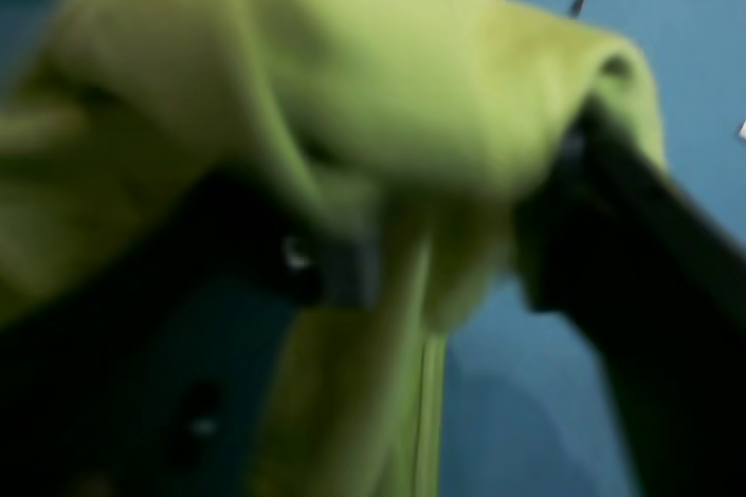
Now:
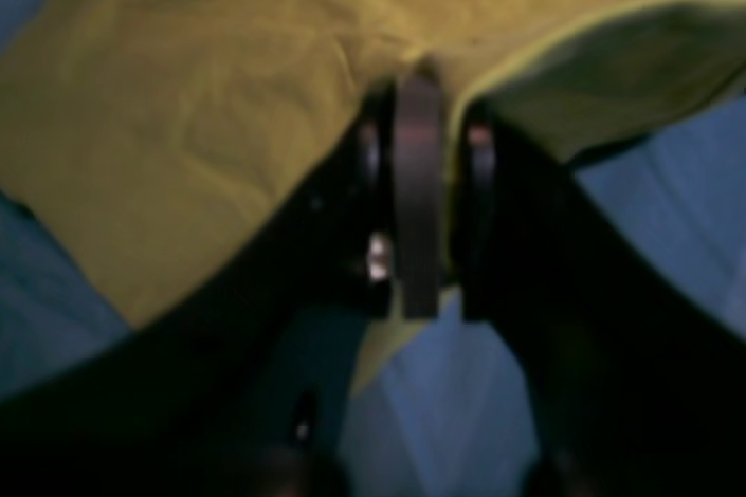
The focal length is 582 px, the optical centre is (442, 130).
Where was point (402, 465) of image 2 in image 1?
out of view
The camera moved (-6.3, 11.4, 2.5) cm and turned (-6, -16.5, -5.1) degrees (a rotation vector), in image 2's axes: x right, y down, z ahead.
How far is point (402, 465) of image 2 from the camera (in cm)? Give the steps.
Match in image 1: out of view, so can't triangulate
Depth ≈ 21.3 cm
